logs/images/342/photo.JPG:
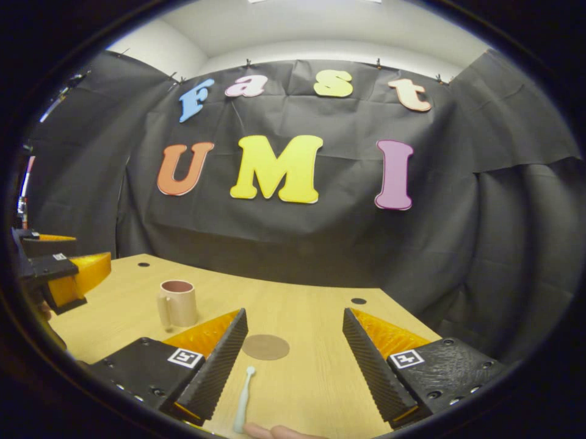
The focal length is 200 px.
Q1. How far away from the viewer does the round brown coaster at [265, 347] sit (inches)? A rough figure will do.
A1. Around 12 inches.

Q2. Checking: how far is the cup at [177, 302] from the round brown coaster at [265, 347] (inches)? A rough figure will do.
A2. approx 8 inches

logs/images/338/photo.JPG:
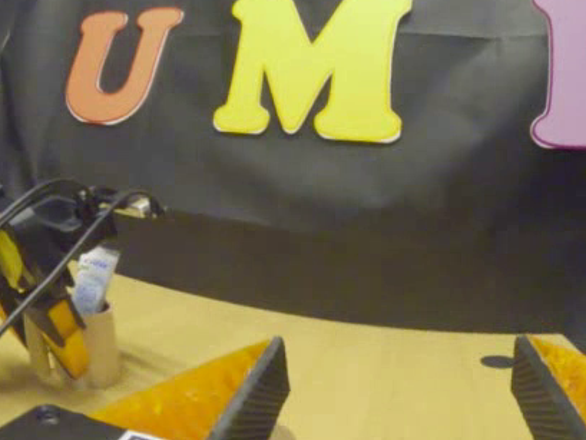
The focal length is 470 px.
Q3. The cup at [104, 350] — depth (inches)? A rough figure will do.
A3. The camera is 18 inches from the cup at [104, 350].

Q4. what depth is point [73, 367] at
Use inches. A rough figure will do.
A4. Somewhere near 17 inches.

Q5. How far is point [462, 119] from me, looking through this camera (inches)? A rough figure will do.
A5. Roughly 26 inches from the viewpoint.

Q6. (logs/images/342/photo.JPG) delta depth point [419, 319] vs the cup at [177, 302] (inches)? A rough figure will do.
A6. Just about 13 inches.

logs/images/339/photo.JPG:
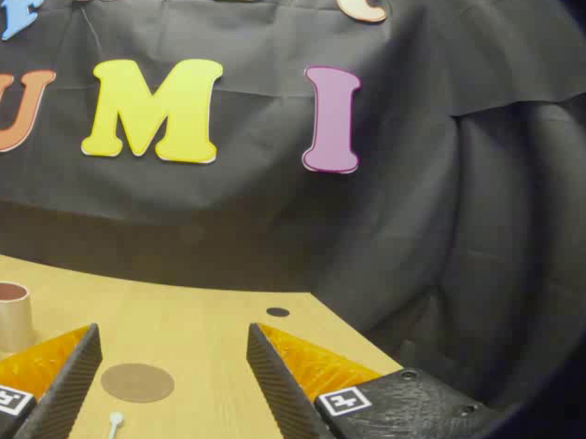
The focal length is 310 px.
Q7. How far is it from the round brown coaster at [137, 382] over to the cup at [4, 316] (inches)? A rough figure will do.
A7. I get 8 inches.

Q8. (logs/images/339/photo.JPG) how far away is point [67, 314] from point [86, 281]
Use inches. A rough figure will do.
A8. Just about 8 inches.

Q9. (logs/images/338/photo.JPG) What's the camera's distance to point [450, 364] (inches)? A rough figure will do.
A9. It's about 24 inches away.

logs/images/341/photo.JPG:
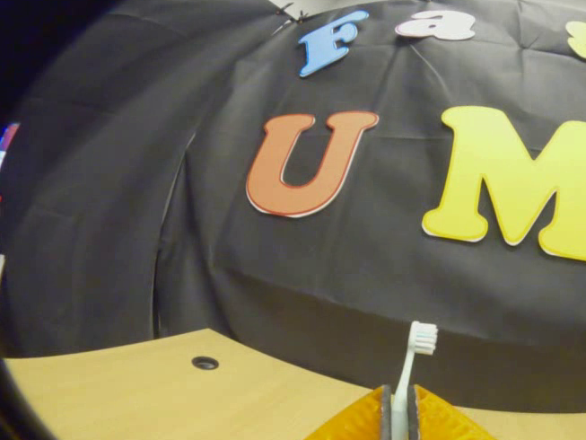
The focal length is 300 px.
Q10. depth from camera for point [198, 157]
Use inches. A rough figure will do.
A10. It's about 34 inches away.

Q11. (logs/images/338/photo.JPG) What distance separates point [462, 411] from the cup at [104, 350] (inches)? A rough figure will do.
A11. They're about 16 inches apart.

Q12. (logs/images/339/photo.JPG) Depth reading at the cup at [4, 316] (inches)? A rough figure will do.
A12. It's 9 inches away.

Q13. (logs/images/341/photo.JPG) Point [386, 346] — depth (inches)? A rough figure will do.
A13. Around 18 inches.

